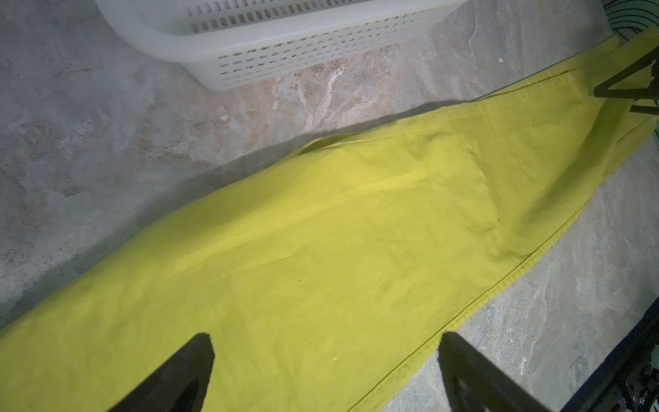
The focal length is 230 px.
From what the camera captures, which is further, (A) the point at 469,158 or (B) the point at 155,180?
(A) the point at 469,158

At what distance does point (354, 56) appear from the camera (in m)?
0.278

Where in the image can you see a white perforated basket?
[285,46]

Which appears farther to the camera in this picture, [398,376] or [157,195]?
[398,376]

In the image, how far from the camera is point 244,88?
0.788 ft

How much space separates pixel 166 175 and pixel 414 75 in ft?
1.015

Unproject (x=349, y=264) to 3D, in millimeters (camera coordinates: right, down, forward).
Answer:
(25, 56, 248)

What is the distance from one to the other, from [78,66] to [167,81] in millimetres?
70

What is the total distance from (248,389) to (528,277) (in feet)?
1.245

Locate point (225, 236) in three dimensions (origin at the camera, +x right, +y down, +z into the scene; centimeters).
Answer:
(-9.2, 2.3, 21.2)

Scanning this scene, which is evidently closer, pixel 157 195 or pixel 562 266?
pixel 157 195

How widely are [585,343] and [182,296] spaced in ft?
1.800

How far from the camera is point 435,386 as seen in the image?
0.879 feet

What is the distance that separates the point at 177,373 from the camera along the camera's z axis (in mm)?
72

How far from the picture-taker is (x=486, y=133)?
1.028ft

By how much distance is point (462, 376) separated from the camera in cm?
7.9

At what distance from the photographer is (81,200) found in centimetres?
19.7

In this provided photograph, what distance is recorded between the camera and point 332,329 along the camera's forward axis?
236 millimetres
